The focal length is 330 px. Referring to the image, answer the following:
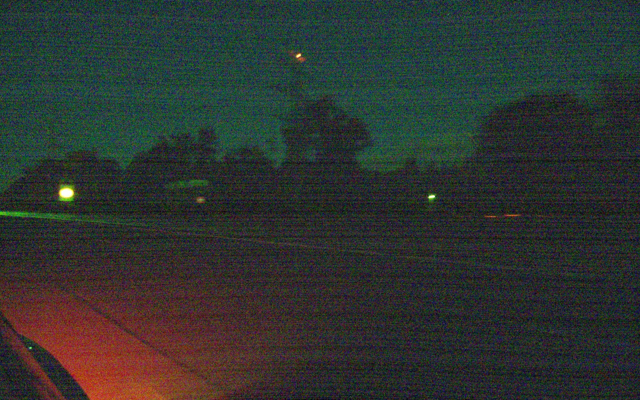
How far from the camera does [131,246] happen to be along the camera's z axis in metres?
12.4

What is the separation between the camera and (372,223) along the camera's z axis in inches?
429

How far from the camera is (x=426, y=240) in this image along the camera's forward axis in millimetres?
9617

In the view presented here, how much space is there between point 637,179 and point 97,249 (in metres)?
50.5

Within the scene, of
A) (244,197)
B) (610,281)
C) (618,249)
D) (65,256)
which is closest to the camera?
(610,281)

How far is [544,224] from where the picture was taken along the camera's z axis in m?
8.04

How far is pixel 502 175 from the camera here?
54.3m

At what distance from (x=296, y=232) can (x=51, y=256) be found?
25.8 ft

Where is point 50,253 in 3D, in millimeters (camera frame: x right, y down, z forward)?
(-8466, 1697, 10653)

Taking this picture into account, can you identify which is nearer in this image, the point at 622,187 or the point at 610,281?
the point at 610,281

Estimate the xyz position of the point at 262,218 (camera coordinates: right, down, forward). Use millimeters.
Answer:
(-2319, 852, 14751)

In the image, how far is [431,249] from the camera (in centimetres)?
940

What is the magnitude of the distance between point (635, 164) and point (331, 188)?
4510 cm

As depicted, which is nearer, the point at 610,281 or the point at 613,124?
the point at 610,281

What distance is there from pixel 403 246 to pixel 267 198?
56.8m

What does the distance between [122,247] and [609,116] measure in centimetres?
5107

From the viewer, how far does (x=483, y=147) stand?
54769mm

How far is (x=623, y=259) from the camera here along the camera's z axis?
680 cm

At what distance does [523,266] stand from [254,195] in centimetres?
6130

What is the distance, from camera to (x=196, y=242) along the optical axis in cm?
1316

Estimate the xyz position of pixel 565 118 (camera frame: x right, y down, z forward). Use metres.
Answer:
(35.16, -10.97, 46.75)

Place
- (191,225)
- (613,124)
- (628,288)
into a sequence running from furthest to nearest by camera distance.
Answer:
(613,124), (191,225), (628,288)

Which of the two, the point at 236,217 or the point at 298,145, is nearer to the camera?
the point at 236,217
